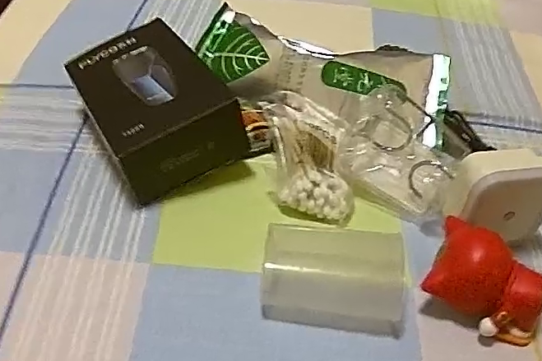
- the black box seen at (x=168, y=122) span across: 0.079 m
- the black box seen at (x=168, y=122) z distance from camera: 0.344 m
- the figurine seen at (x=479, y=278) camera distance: 0.303 m
